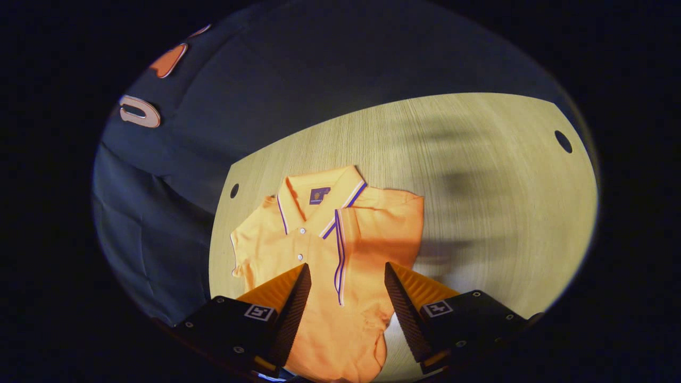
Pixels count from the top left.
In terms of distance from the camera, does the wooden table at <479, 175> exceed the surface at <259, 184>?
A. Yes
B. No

B

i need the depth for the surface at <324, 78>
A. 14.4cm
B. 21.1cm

B

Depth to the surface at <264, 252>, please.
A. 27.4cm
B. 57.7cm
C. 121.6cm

A

